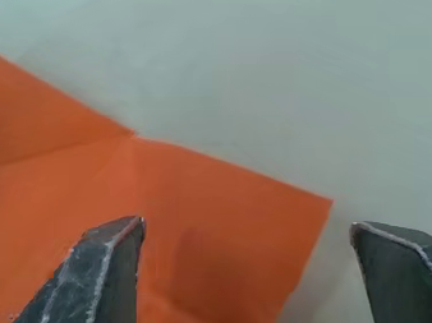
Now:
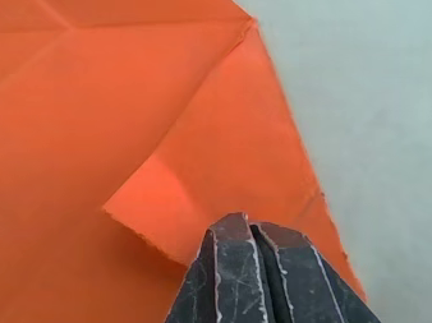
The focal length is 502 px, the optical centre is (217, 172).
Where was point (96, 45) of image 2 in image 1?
[24, 164]
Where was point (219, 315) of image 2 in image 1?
on the gripper
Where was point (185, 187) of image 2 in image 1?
hidden
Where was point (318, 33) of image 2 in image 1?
[229, 121]
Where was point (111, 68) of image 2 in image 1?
[33, 186]
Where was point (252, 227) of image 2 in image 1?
on the gripper
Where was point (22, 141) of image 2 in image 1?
out of view
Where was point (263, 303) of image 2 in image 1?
on the gripper
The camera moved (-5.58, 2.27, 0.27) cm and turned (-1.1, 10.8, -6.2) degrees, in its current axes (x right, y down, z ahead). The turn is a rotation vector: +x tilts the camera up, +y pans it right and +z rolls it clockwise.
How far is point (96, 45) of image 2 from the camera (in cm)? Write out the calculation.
In image 1: (24, 164)
Lens distortion: small
Without the rotation = (24, 164) rotated by (1.1, -10.8, 6.2) degrees = (-92, 125)
Shift in x = -92 - 96 = -188 px
Pixels from centre = -92 - 217 = -309 px
Depth = (focal length × move right - pixels from centre × move ahead) / shift = (502 × (-5.58) - (-309) × 0.27) / (-188) = (-2801.16 - (-83.43)) / (-188) = -2717.73 / (-188) = 14.5 cm
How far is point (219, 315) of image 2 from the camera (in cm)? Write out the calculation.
In image 1: it moves with the camera, so can't triangulate
Estimated depth ≈ 6.3 cm
